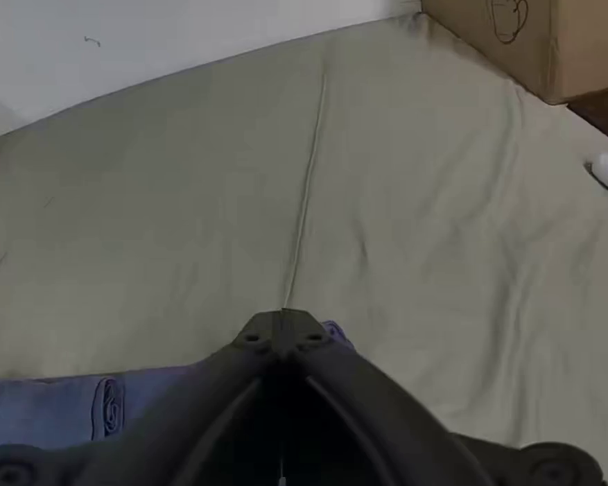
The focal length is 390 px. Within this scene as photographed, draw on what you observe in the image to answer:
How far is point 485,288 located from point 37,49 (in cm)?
121.6

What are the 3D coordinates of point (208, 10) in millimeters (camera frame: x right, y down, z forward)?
(-248, -595, 874)

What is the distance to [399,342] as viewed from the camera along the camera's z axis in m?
0.34

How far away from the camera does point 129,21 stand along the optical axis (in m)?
0.86

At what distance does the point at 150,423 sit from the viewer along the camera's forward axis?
69 millimetres

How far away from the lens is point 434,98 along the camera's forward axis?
0.59 meters

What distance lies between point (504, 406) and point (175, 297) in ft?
1.11

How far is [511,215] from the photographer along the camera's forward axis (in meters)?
0.40

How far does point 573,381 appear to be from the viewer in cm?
27.1

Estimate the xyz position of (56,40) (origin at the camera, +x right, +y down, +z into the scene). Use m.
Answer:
(-0.704, -0.540, 0.855)

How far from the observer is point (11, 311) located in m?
0.44

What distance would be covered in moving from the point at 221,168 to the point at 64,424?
1.336 ft

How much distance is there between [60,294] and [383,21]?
95.6cm

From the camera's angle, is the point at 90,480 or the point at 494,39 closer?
the point at 90,480

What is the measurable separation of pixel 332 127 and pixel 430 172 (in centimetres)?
18.7

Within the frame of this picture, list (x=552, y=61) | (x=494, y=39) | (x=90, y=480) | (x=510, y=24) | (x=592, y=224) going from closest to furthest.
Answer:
(x=90, y=480), (x=592, y=224), (x=552, y=61), (x=510, y=24), (x=494, y=39)

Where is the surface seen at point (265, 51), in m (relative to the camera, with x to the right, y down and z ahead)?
(-0.096, -0.484, 0.913)

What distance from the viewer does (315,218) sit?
461mm

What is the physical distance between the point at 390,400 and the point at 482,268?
32.8cm

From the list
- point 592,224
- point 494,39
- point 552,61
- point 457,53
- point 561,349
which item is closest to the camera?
point 561,349

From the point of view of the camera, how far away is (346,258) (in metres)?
0.41

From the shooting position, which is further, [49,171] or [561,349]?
[49,171]

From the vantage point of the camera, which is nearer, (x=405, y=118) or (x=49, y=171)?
(x=405, y=118)
